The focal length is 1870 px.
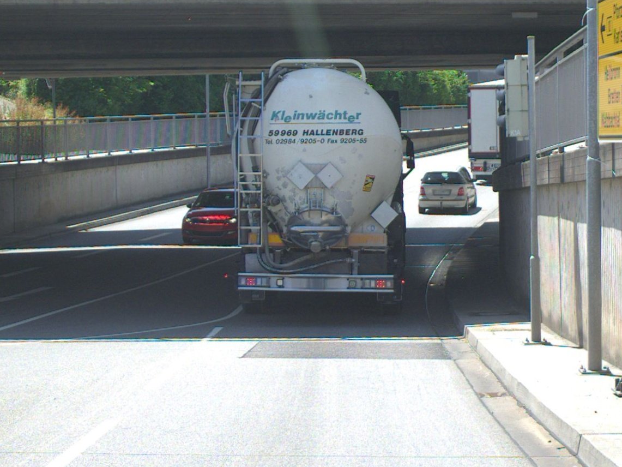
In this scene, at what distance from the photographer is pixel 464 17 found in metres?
34.1

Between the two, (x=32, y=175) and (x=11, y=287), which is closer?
(x=11, y=287)

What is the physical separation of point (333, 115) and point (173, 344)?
4.48 m

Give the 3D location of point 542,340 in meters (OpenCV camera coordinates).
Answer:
(2.74, 1.26, 22.03)

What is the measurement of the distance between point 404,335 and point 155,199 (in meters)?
41.5

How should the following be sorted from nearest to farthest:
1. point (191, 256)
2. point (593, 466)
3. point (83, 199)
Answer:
point (593, 466)
point (191, 256)
point (83, 199)

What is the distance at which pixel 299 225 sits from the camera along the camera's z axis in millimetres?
26824

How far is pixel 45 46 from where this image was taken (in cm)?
4004

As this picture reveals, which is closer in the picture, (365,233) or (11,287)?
(365,233)

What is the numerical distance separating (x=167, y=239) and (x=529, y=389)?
34.0m

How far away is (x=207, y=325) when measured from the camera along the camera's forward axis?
2706 centimetres

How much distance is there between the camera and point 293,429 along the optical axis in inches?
588

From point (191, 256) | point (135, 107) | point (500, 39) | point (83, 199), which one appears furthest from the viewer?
point (135, 107)

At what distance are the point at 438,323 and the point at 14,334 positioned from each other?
20.3 ft

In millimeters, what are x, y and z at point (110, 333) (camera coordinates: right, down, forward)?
(-2762, 1370, 25847)

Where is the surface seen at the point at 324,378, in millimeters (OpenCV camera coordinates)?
(138, 1487, 19338)

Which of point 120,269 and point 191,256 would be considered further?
point 191,256

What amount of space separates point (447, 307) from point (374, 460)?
18.3 metres

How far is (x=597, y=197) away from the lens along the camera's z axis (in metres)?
20.4

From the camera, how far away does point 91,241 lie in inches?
2048

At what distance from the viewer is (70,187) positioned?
57.6 metres

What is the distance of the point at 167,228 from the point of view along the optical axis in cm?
5622

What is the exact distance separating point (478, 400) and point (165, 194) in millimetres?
50797
